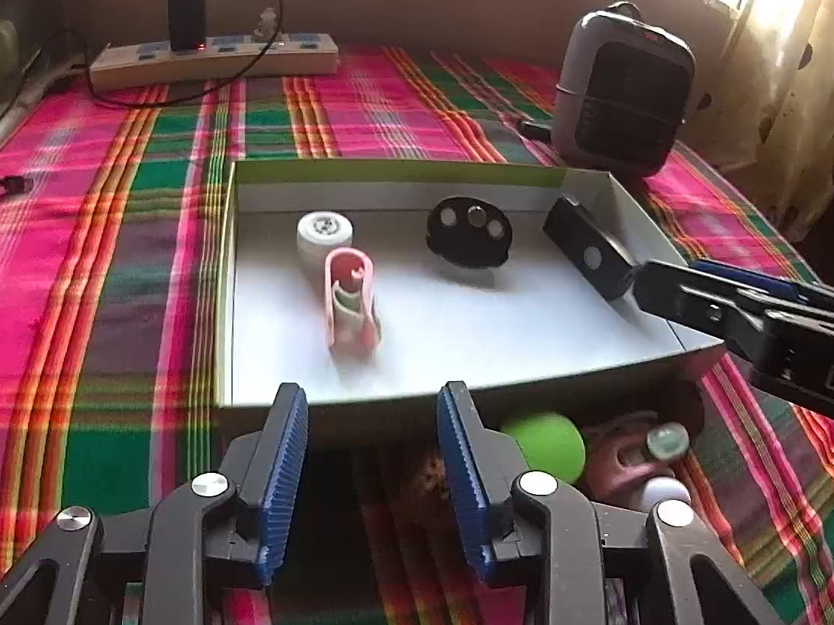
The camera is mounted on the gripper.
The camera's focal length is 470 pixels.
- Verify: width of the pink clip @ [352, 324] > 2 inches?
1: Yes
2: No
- 2
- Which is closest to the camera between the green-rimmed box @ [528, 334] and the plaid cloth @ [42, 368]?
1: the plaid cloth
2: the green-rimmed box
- 1
